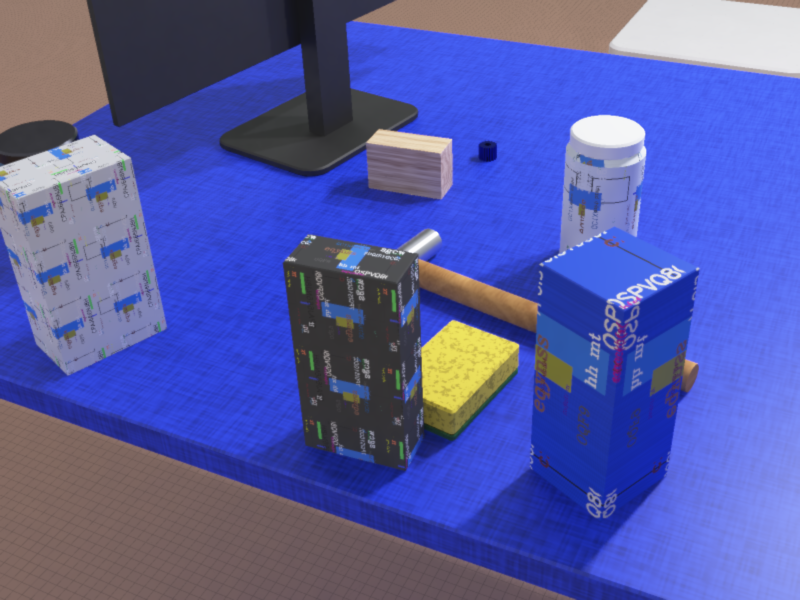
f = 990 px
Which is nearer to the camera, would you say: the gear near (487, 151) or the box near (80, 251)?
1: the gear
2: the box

2

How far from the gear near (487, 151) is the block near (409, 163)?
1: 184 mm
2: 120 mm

2

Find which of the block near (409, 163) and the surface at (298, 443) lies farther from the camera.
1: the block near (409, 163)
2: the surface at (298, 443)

1

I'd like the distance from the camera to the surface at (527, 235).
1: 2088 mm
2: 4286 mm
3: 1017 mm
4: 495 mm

3

